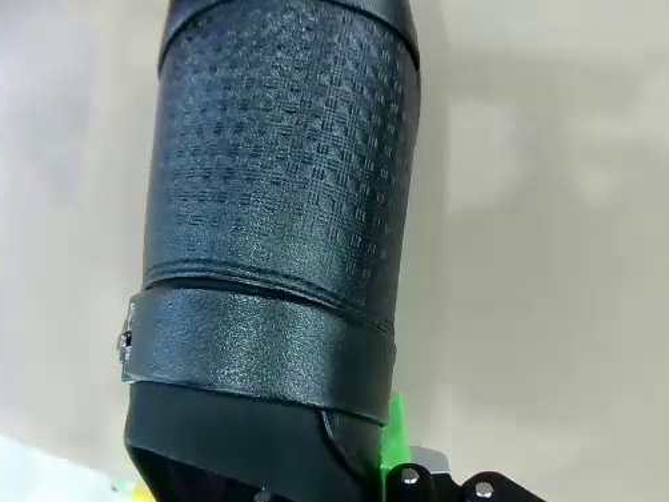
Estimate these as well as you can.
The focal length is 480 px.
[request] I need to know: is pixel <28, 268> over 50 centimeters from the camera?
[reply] No.
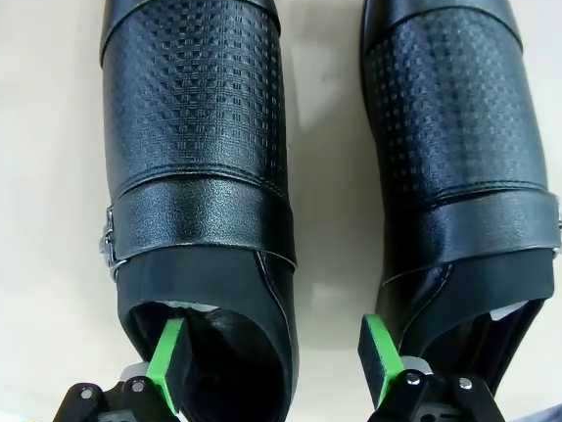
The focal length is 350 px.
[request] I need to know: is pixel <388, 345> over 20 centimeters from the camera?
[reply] No.
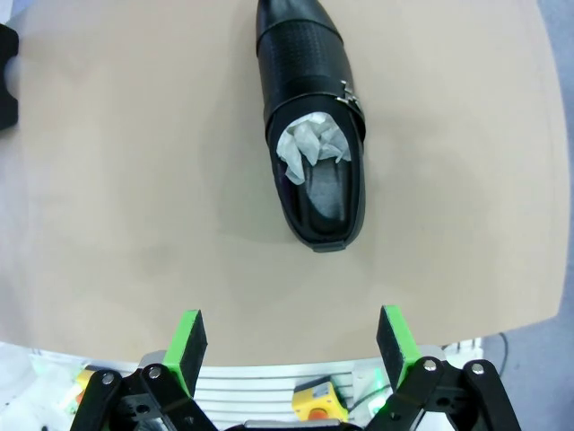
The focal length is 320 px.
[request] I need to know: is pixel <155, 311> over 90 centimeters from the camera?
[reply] No.
